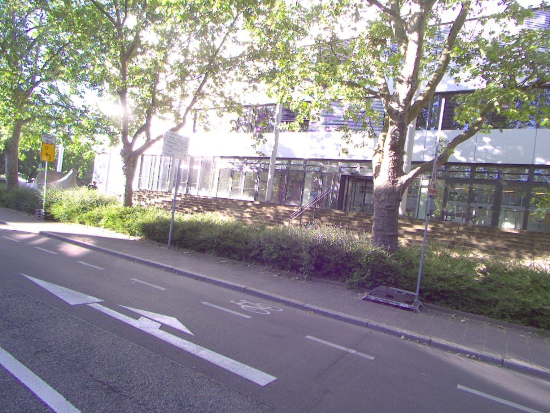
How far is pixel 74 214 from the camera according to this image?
14564mm

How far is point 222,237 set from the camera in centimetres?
1085

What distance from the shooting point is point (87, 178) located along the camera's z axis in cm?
5319

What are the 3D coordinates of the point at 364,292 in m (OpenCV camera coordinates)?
(2.03, 1.88, 7.98)

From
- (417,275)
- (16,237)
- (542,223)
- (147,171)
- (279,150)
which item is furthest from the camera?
(147,171)

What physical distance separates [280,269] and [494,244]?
8.88 metres

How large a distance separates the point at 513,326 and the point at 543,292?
3.87ft

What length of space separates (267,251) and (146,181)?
27.4m

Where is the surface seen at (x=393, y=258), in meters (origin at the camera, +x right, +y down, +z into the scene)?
(2.76, 1.17, 8.22)

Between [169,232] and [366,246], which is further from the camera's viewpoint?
[169,232]

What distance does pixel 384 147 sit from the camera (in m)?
9.05

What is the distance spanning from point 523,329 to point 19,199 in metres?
20.1

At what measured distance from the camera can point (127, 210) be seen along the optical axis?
1366 centimetres

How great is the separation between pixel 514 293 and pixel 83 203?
15.2 m

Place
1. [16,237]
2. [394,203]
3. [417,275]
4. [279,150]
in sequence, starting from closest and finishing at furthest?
[417,275] → [394,203] → [16,237] → [279,150]

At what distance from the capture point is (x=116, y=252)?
9877mm

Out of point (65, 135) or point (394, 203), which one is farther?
point (65, 135)

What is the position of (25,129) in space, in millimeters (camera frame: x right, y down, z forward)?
(-14567, -4330, 20982)

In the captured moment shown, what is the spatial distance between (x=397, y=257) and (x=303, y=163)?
70.5 feet

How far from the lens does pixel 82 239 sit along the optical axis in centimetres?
1143

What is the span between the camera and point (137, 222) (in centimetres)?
1259

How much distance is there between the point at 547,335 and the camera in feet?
20.6

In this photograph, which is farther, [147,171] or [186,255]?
[147,171]
